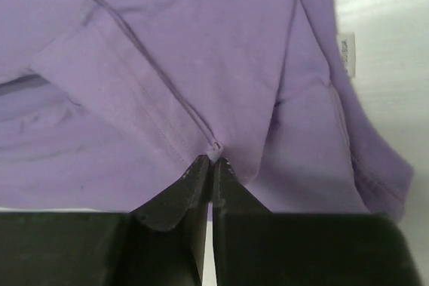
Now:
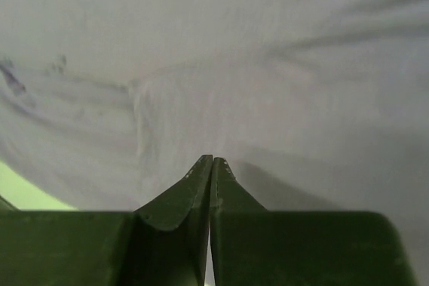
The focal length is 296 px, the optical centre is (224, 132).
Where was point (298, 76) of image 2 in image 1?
[152, 31]
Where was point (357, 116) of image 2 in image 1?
[193, 42]
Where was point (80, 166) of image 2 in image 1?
[36, 173]
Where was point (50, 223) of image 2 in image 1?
on the gripper
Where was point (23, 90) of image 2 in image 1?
out of view
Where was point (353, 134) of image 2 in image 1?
[195, 56]
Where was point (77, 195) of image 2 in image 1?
[42, 200]
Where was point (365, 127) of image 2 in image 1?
[200, 47]
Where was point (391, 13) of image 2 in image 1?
out of view
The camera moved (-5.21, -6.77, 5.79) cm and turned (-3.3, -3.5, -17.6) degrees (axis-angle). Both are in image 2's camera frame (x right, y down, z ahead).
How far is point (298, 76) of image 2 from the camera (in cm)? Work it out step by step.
Match in image 1: (152, 31)
Lens distortion: small
Without the rotation = (152, 31) rotated by (3.3, 3.5, 17.6) degrees = (206, -2)
Parallax in x = 206 − 298 = -92 px
Pixels from centre = 206 − 224 = -18 px
Depth = (focal length × move right − pixels from centre × move ahead) ÷ parallax = (296 × (-5.21) − (-18) × 5.79) ÷ (-92) = (-1542.16 − (-104.22)) ÷ (-92) = -1437.94 ÷ (-92) = 15.6 cm
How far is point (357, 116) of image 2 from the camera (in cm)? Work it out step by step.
Match in image 1: (193, 42)
Lens distortion: small
Without the rotation = (193, 42) rotated by (3.3, 3.5, 17.6) degrees = (242, 21)
Parallax in x = 242 − 357 = -115 px
Pixels from centre = 242 − 224 = 18 px
Depth = (focal length × move right − pixels from centre × move ahead) ÷ parallax = (296 × (-5.21) − 18 × 5.79) ÷ (-115) = (-1542.16 − 104.22) ÷ (-115) = -1646.38 ÷ (-115) = 14.3 cm
